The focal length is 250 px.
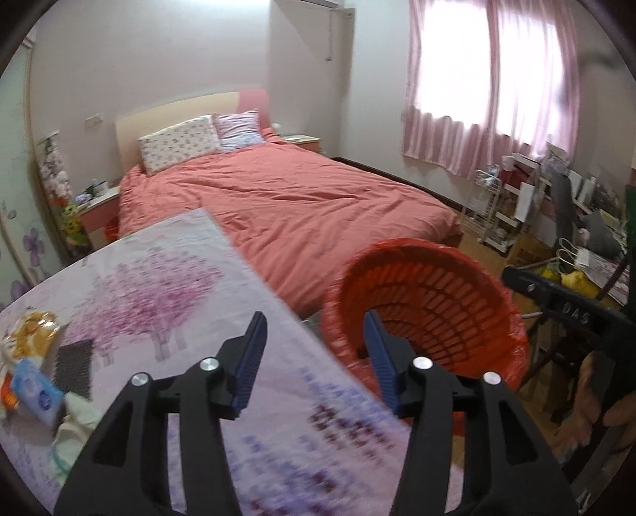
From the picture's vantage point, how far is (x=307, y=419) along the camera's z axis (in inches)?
6.27

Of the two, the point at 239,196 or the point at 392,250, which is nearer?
the point at 392,250

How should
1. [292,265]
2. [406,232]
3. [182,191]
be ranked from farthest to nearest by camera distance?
[182,191] → [406,232] → [292,265]

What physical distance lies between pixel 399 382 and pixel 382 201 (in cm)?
106.4

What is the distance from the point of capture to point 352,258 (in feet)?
1.094

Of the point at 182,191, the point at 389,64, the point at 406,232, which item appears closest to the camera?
the point at 406,232

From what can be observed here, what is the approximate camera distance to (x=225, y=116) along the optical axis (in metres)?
1.807

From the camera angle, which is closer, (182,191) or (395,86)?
(182,191)

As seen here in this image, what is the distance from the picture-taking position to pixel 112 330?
0.673 ft

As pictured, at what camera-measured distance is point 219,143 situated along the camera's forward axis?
1788mm

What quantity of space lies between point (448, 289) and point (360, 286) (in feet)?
0.521

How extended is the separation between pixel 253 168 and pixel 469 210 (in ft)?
6.501

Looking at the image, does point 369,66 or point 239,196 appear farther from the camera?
point 369,66

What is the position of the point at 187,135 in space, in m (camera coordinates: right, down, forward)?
(-1.055, -1.008, 1.590)

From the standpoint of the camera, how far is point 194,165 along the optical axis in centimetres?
156.0

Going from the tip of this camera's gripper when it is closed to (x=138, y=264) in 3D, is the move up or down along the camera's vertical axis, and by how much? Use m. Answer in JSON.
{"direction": "up", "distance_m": 0.028}

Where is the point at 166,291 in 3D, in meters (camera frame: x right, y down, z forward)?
(-0.188, 0.039, 0.261)

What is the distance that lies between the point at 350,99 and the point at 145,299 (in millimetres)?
3135

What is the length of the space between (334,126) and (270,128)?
3.380ft

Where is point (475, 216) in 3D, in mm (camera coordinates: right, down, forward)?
(1504, -417, 1952)

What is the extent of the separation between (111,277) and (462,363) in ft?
1.938

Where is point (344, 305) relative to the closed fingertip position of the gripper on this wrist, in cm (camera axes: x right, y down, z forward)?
(3.4, 2.2, 16.8)

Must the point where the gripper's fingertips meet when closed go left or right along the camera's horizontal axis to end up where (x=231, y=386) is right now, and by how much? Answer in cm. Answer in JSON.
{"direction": "left", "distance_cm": 2.8}

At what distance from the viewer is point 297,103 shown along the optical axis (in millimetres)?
2305

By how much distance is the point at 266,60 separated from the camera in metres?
1.799

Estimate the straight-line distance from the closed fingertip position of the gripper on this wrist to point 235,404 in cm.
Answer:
7.2

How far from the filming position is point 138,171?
1.426 m
